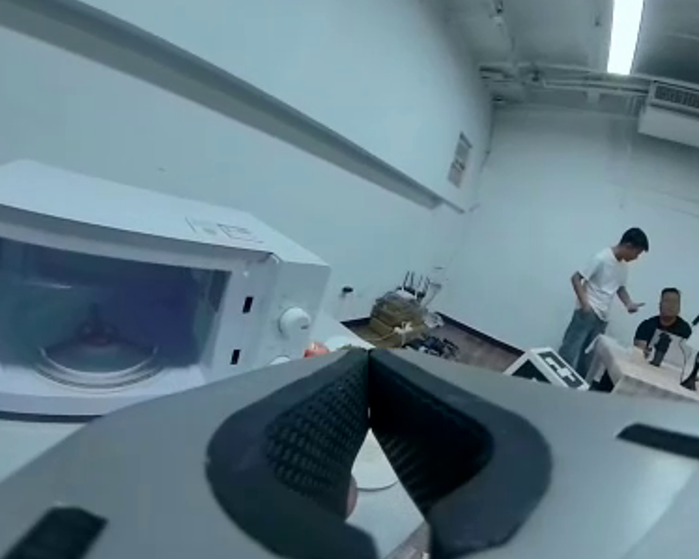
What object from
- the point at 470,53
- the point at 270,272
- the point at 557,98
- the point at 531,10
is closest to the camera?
the point at 270,272

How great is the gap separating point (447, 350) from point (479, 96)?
2.787 meters

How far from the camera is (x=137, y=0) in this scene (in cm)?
56.1

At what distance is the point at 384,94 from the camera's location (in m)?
1.595

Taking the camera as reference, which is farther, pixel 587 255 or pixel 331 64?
pixel 587 255

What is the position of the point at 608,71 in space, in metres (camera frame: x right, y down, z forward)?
(2.168, -1.588, 1.381)

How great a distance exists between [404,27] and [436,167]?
1.281 meters

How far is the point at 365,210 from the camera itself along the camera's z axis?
215.5cm

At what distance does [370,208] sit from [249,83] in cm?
137.2

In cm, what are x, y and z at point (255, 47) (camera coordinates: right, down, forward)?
(-43.8, -99.2, 94.4)

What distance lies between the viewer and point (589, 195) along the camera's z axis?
2.480 meters

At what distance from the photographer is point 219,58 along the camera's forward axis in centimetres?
87.8

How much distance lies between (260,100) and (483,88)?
2.752 meters

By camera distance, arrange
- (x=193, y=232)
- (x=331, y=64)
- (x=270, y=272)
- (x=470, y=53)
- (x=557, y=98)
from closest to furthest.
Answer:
1. (x=193, y=232)
2. (x=270, y=272)
3. (x=331, y=64)
4. (x=470, y=53)
5. (x=557, y=98)

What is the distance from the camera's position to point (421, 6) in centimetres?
144.4

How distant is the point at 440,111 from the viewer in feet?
6.970

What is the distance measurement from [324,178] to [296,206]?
0.271 metres

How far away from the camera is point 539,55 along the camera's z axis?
1970 millimetres

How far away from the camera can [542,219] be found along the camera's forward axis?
111.84 inches

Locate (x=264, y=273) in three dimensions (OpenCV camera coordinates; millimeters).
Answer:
(-105, -5, 348)

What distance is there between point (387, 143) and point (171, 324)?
180.2 cm

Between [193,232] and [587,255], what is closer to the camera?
[193,232]

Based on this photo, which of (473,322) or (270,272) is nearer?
(270,272)
